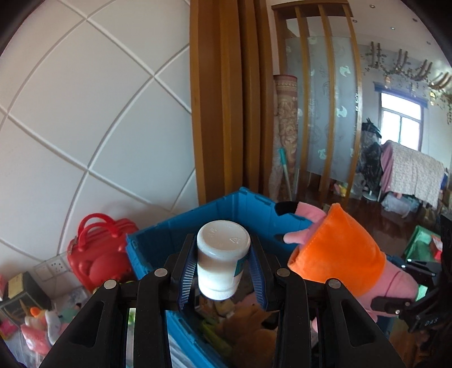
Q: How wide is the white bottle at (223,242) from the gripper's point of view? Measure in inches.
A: Maybe 1.2 inches.
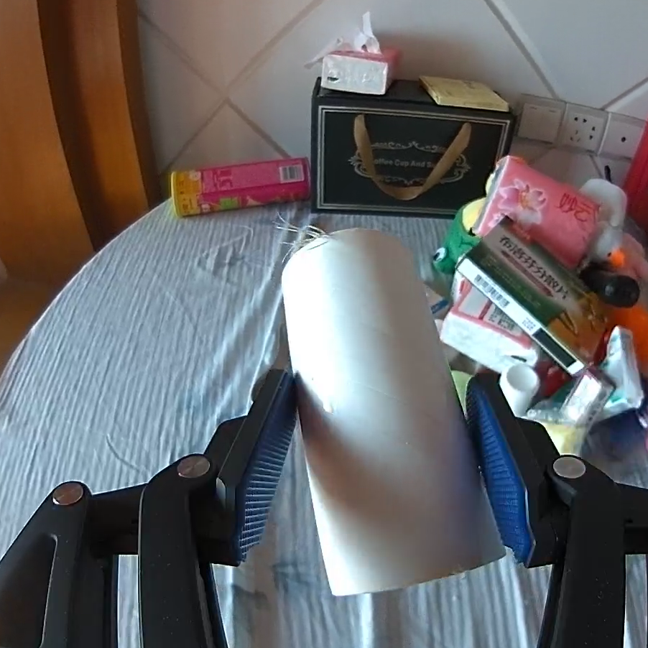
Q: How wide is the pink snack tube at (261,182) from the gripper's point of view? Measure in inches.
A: Maybe 2.6 inches.
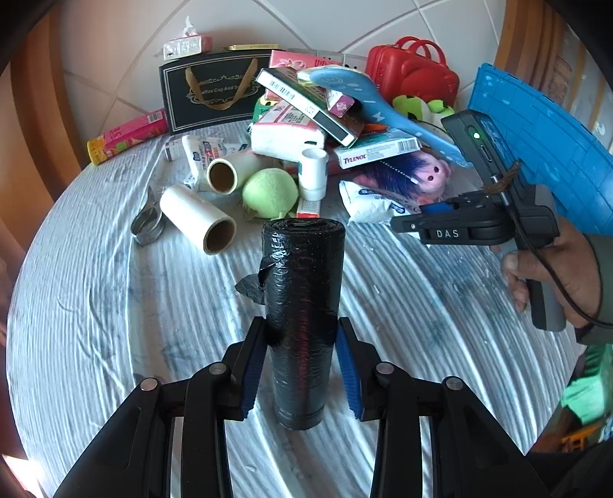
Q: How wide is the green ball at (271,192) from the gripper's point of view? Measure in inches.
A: Maybe 2.3 inches.
